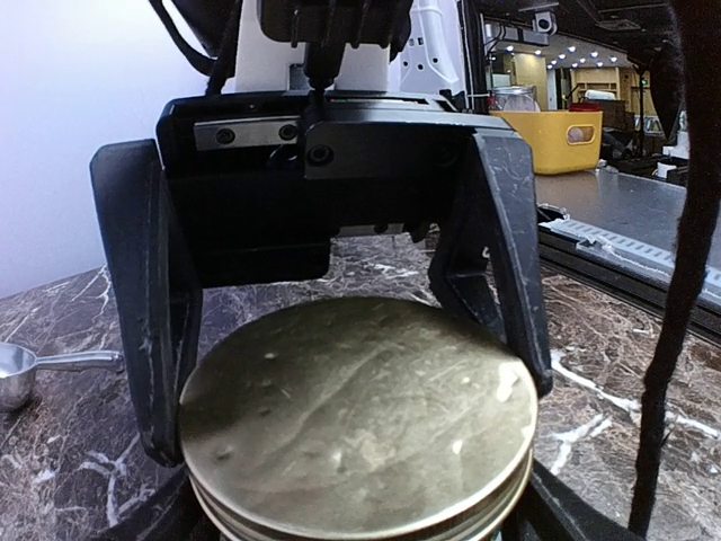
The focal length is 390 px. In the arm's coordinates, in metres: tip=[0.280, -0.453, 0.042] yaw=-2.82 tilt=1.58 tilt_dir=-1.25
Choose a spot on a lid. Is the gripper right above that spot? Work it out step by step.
Lid: pixel (349, 417)
Spot straight below the gripper: (360, 477)
Gap right in the picture ≈ 0.000 m
Gap up in the picture ≈ -0.007 m, after correcting for the viewing angle (in raw pixels, the point is above the landing spot)
Picture right, in the arm's axes = (cos(yaw), sin(yaw)) = (cos(-2.82), sin(-2.82)) = (-0.949, -0.316)
Picture up, in the arm's axes = (-sin(yaw), cos(yaw)) = (0.316, -0.949)
Move = gap right * picture right + gap up * picture up = 0.000 * (-0.949, -0.316) + (-0.007) * (0.316, -0.949) = (-0.002, 0.007) m
Goal = tip + move = (0.280, -0.453) + (-0.002, 0.007) = (0.278, -0.446) m
Length of the move = sqrt((-0.002)^2 + 0.007^2) = 0.007 m
Lined up (within 0.02 m)? 0.007 < 0.02, so yes
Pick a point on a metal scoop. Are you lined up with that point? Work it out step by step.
Metal scoop: pixel (18, 361)
Spot straight below the gripper: (360, 477)
Gap right in the picture ≈ -0.240 m
Gap up in the picture ≈ 0.092 m
Picture right, in the arm's axes = (cos(yaw), sin(yaw)) = (cos(-2.82), sin(-2.82)) = (-0.949, -0.316)
Picture up, in the arm's axes = (-sin(yaw), cos(yaw)) = (0.316, -0.949)
Move = gap right * picture right + gap up * picture up = -0.240 * (-0.949, -0.316) + 0.092 * (0.316, -0.949) = (0.257, -0.011) m
Goal = tip + move = (0.280, -0.453) + (0.257, -0.011) = (0.537, -0.464) m
Length of the move = sqrt(0.257^2 + (-0.011)^2) = 0.257 m
Lined up (within 0.02 m)? 0.257 >= 0.02, so no
